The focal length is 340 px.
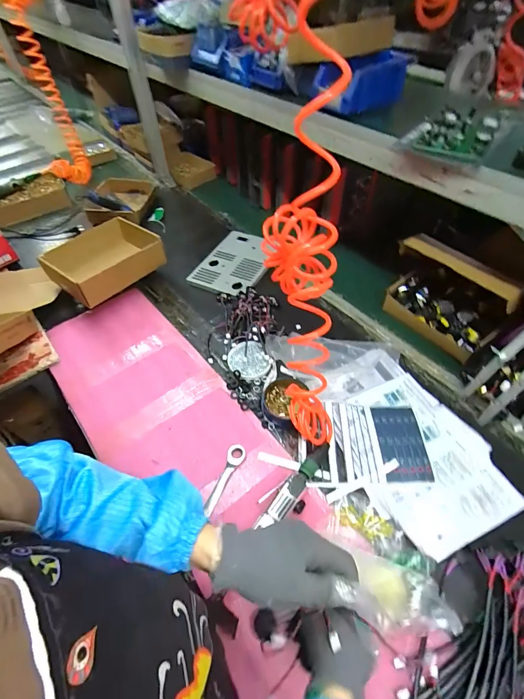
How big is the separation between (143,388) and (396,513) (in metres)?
0.550

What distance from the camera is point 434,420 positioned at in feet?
2.232

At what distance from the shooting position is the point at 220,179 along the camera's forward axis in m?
1.472

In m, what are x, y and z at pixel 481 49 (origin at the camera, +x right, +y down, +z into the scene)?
(1.040, -1.426, 1.613)

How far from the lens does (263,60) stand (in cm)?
74.9

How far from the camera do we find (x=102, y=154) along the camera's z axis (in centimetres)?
160.0

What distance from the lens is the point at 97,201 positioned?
113.9 centimetres

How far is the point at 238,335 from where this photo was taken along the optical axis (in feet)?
2.690

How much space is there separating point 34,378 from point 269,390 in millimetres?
574

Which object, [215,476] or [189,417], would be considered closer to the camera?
[215,476]

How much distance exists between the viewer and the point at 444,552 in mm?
531

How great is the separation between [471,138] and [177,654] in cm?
75.6

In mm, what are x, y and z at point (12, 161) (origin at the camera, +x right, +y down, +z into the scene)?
(-1198, -907, 1634)

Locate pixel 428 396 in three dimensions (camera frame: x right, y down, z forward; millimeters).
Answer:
(347, 98, 708)

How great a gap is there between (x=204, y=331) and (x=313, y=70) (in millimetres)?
593

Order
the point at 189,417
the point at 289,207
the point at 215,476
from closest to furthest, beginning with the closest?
1. the point at 289,207
2. the point at 215,476
3. the point at 189,417

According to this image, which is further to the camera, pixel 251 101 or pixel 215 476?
pixel 251 101

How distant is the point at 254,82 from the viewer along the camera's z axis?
33.07 inches

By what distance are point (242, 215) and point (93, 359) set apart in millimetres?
777

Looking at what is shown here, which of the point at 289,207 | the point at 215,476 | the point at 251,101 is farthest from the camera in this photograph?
the point at 251,101

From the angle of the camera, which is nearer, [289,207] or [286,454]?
[289,207]

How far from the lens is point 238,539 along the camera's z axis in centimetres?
33.5

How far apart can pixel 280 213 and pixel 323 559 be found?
1.617 ft
